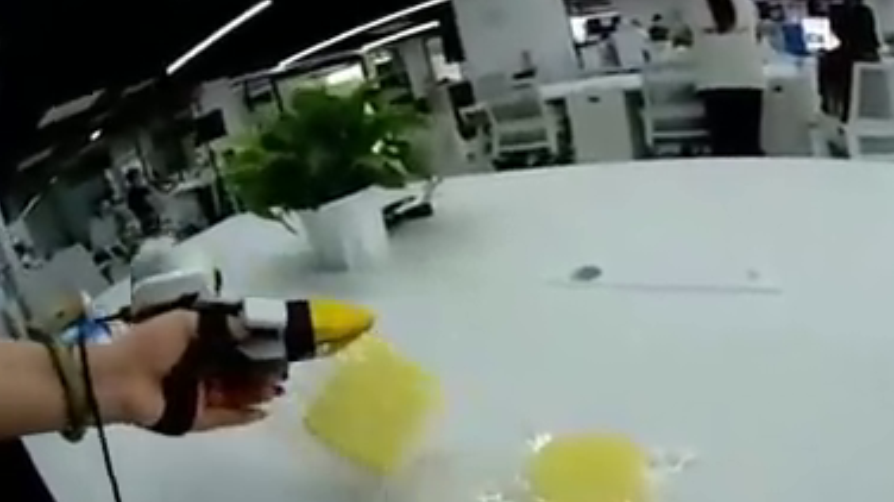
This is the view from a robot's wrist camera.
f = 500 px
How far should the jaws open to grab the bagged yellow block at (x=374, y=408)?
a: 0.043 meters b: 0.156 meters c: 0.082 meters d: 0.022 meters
c

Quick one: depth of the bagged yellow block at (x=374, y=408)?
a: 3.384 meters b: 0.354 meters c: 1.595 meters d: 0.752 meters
b

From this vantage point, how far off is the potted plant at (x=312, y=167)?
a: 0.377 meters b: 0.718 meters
b

